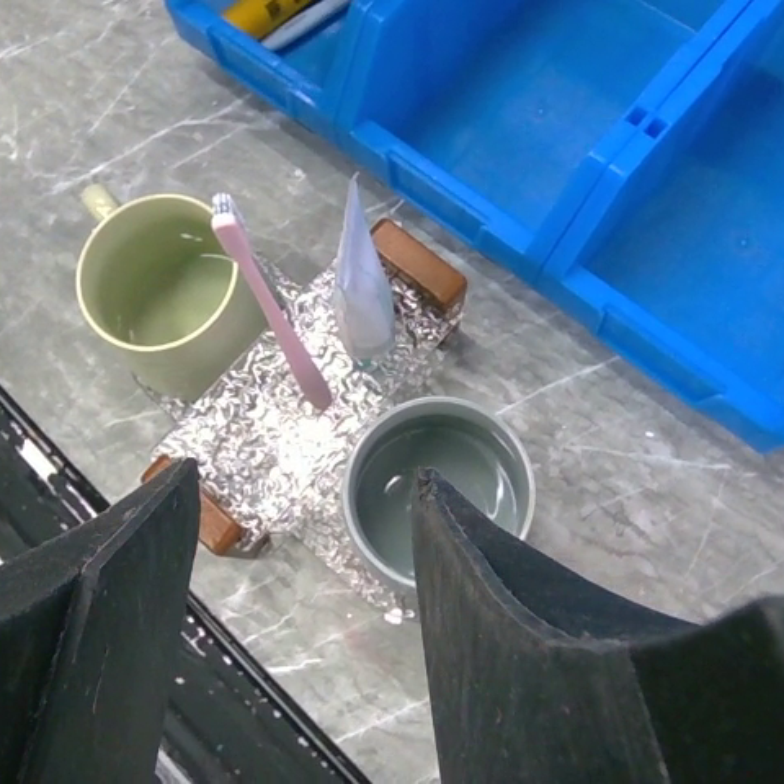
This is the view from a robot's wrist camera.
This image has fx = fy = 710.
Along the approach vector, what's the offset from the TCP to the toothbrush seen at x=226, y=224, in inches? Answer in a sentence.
The along-axis distance from the fingertips to the toothbrush seen at x=226, y=224 works out to 5 in.
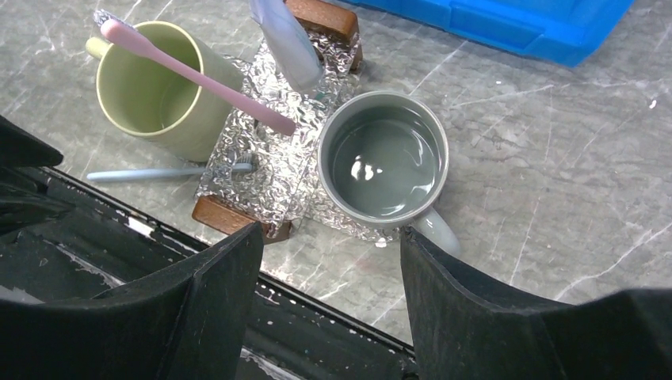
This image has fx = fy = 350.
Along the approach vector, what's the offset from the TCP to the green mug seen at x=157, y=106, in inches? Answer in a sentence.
The along-axis distance from the fingertips to the green mug seen at x=157, y=106 works out to 8 in.
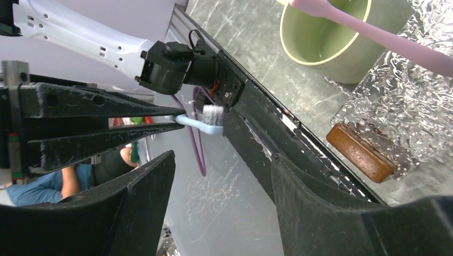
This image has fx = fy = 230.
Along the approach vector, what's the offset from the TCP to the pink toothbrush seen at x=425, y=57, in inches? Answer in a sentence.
The along-axis distance from the fingertips to the pink toothbrush seen at x=425, y=57 works out to 2 in.
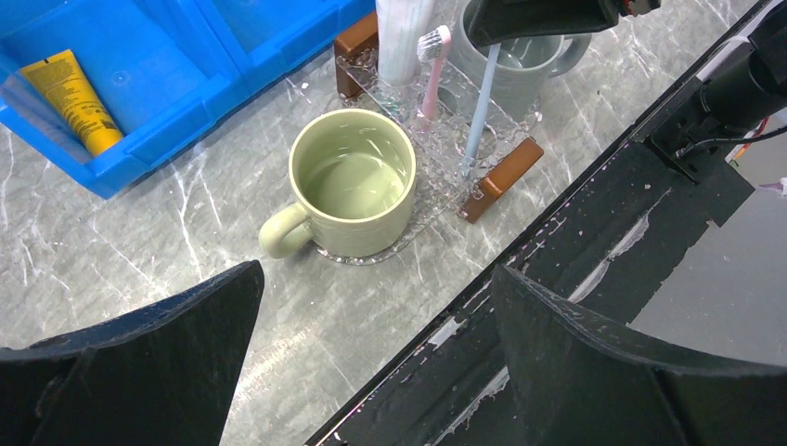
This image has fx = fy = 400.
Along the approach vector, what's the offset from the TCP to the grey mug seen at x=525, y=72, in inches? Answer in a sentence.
The along-axis distance from the fingertips to the grey mug seen at x=525, y=72 works out to 9 in.
